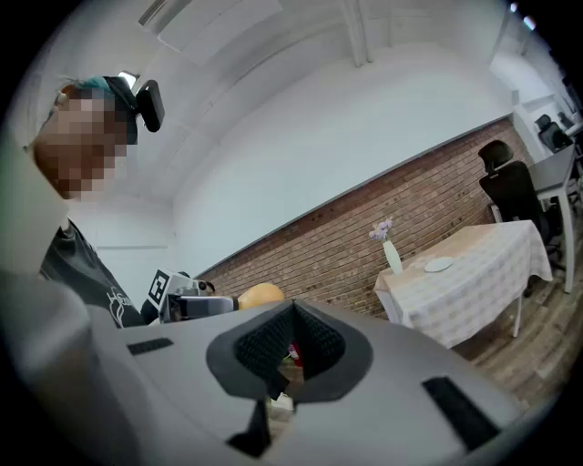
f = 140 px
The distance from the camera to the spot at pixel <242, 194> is 1.5 m.
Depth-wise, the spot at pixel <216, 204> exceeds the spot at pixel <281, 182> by 0.4 m.
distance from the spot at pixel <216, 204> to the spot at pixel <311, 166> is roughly 1.3 m
